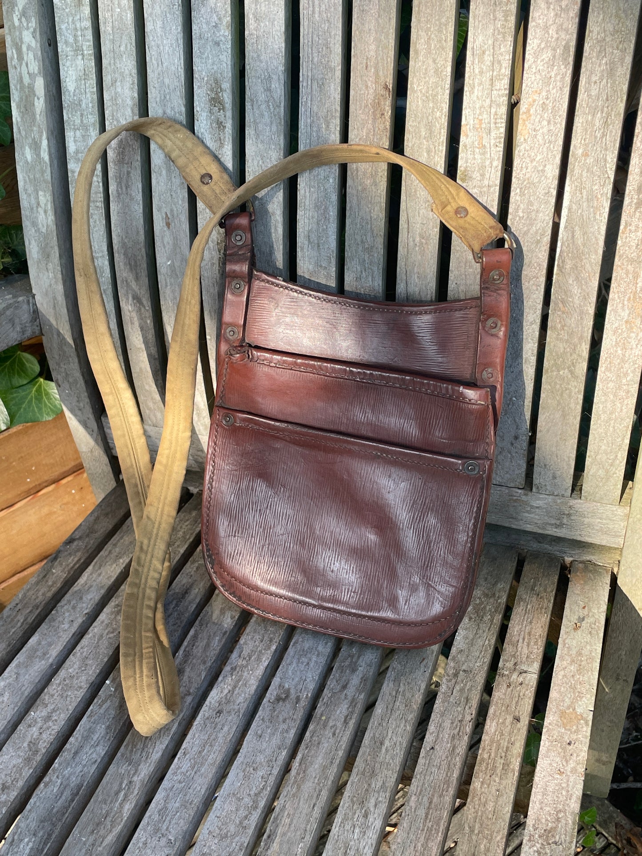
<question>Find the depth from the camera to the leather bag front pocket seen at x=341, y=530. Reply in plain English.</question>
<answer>The leather bag front pocket seen at x=341, y=530 sits 89.6 centimeters from the camera.</answer>
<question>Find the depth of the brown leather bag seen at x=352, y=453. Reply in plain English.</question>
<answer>The brown leather bag seen at x=352, y=453 sits 89.1 centimeters from the camera.</answer>
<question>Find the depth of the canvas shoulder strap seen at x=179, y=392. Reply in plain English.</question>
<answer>The canvas shoulder strap seen at x=179, y=392 sits 93.1 centimeters from the camera.</answer>
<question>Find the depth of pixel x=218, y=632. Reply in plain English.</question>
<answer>Pixel x=218, y=632 sits 91.4 centimeters from the camera.</answer>
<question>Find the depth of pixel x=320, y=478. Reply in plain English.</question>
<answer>Pixel x=320, y=478 sits 90.0 centimeters from the camera.</answer>
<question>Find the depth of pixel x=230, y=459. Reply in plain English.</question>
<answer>Pixel x=230, y=459 sits 92.7 centimeters from the camera.</answer>
